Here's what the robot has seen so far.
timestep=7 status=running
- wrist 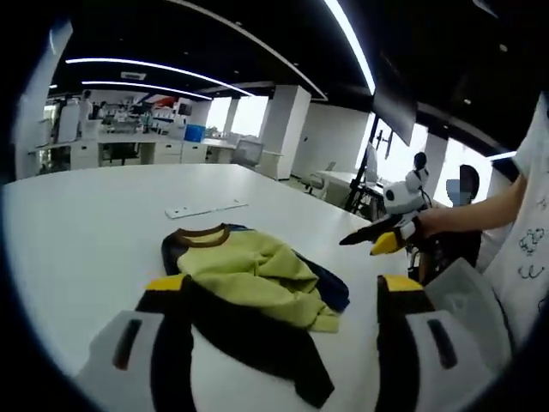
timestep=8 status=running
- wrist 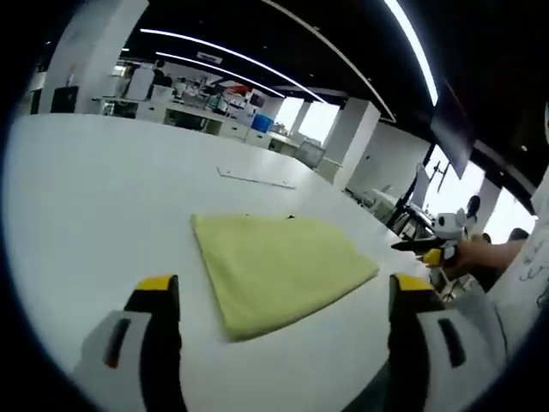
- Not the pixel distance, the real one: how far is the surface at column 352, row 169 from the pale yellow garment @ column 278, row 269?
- around 480.2 cm
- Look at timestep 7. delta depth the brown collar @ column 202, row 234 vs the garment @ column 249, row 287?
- around 14.7 cm
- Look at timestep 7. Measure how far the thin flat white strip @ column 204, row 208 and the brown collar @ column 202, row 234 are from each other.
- around 15.6 cm
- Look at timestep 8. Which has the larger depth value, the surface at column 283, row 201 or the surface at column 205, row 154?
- the surface at column 205, row 154
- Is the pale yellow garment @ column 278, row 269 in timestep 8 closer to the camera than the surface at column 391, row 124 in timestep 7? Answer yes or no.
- yes
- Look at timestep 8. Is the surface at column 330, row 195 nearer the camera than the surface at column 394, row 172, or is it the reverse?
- the surface at column 330, row 195
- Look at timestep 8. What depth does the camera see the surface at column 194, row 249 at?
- around 23.1 cm
